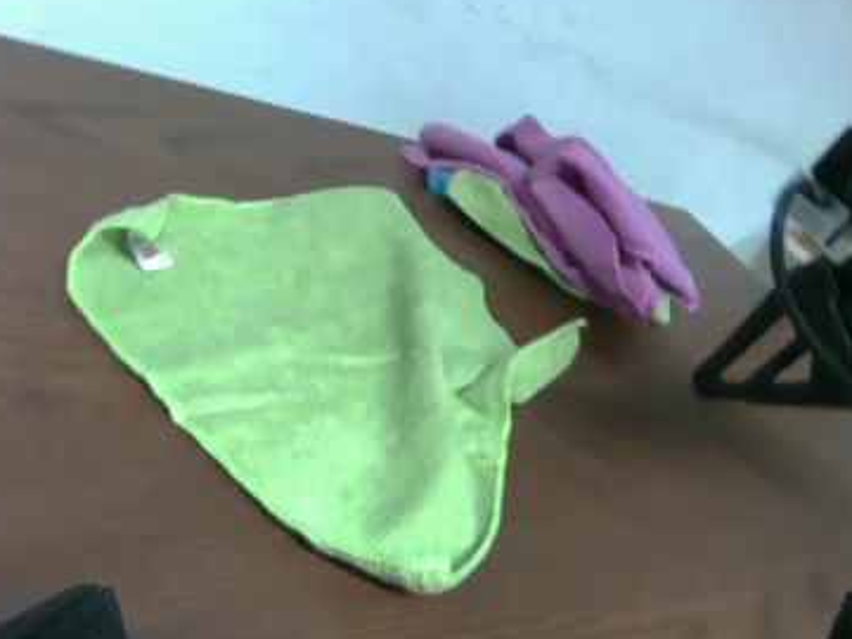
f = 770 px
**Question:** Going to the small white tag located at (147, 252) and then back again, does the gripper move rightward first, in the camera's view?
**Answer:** no

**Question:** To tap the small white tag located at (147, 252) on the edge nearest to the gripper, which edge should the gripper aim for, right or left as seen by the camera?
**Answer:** right

